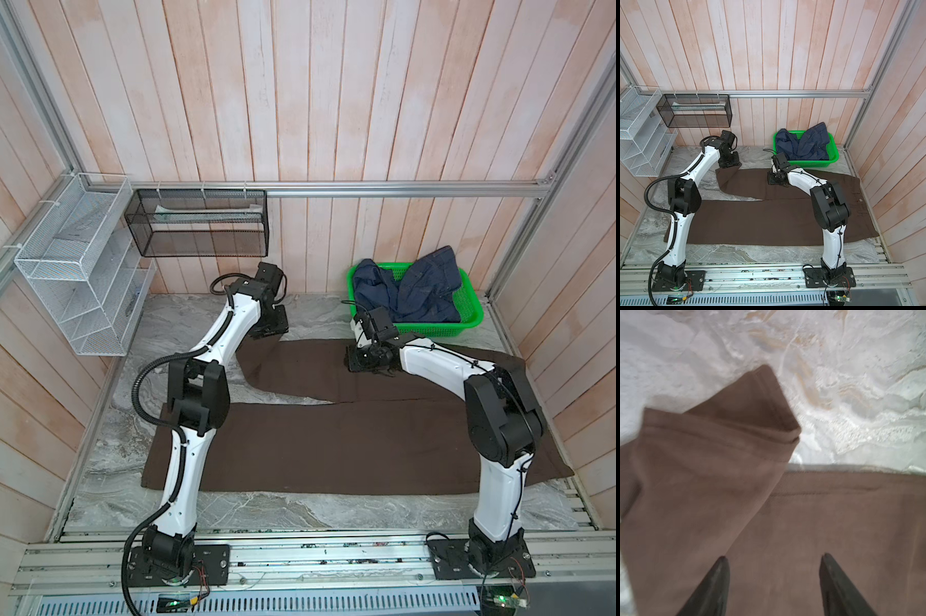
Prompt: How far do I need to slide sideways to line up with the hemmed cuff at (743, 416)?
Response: left: 2.5 centimeters

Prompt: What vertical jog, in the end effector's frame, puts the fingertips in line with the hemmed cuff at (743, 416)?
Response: up: 4.4 centimeters

